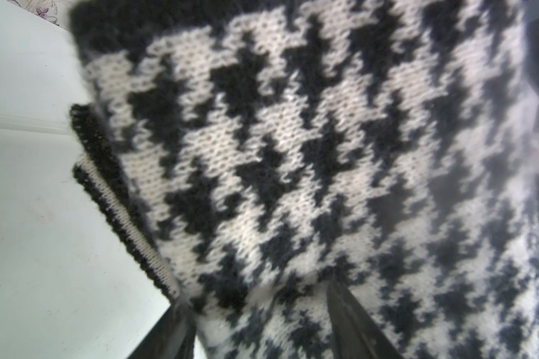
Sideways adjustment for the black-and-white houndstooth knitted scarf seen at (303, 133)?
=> right 1.1 cm
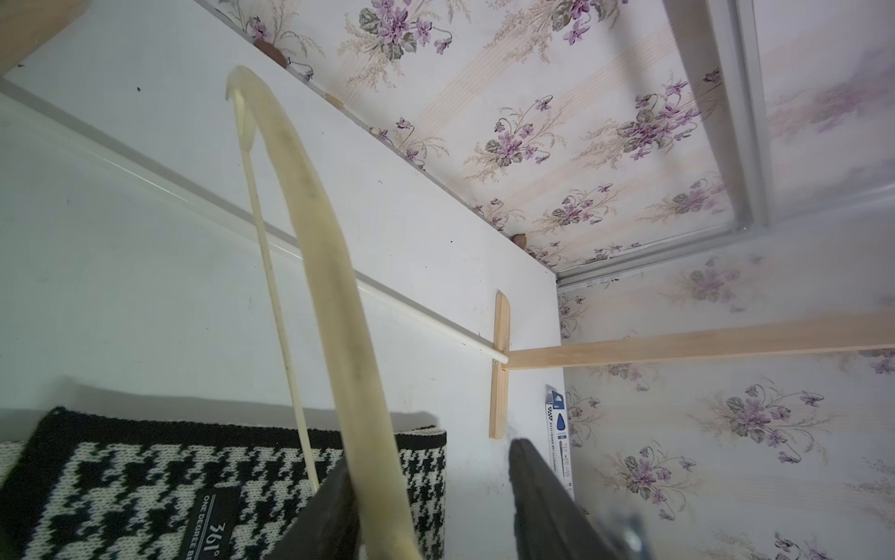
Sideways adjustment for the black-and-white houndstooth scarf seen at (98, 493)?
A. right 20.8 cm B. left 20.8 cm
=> B
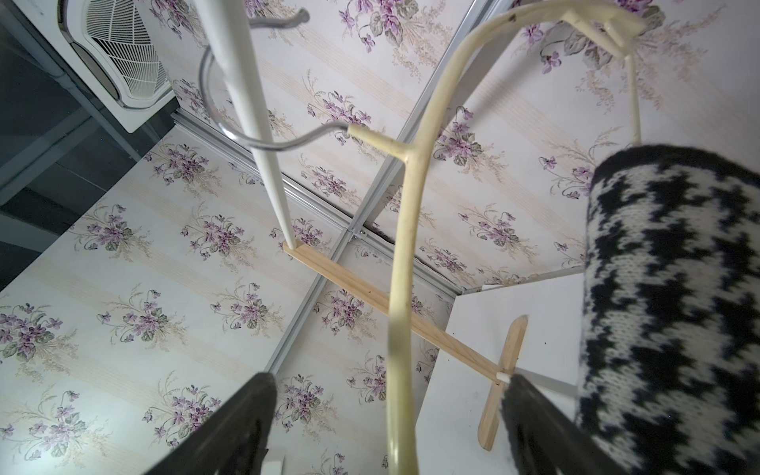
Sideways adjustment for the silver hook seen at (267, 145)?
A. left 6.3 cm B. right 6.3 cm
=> A
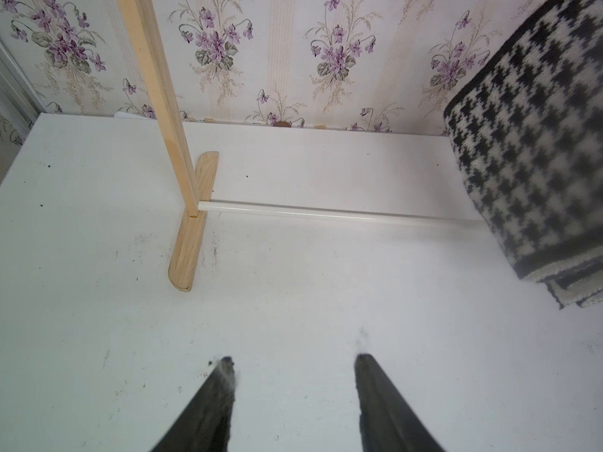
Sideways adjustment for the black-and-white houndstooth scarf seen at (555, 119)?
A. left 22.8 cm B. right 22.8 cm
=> B
